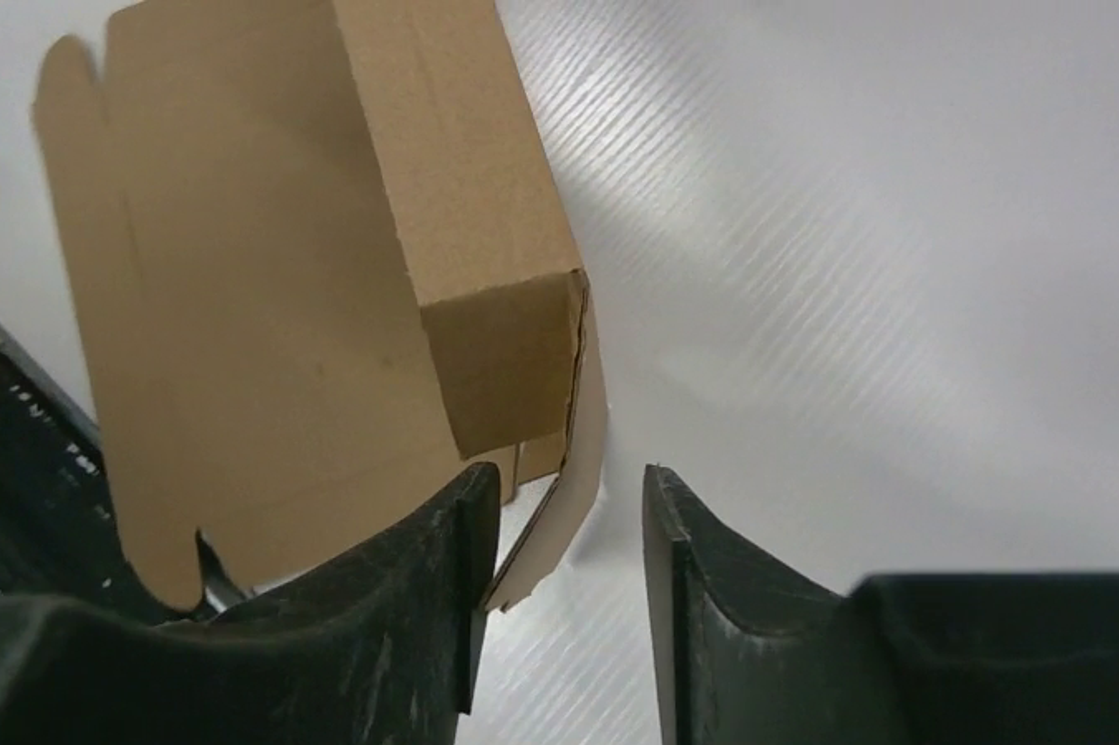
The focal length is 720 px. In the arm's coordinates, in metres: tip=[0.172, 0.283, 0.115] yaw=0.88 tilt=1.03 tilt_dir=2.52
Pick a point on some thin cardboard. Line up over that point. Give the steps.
Thin cardboard: at (328, 273)
Going straight down, the gripper lands at: (621, 494)
Offset right in the picture: about -0.113 m
Offset up in the picture: about 0.085 m
Picture right, in the arm's axes = (cos(yaw), sin(yaw)) = (cos(0.88), sin(0.88)) = (0.637, 0.771)
Picture up, in the arm's axes = (-sin(yaw), cos(yaw)) = (-0.771, 0.637)
Move = offset right * picture right + offset up * picture up = -0.113 * (0.637, 0.771) + 0.085 * (-0.771, 0.637) = (-0.138, -0.033) m
Goal = tip + move = (0.172, 0.283) + (-0.138, -0.033) = (0.034, 0.250) m
Distance to move = sqrt((-0.138)^2 + (-0.033)^2) = 0.142 m
Lined up before the move (within 0.02 m)? 0.142 >= 0.02, so no
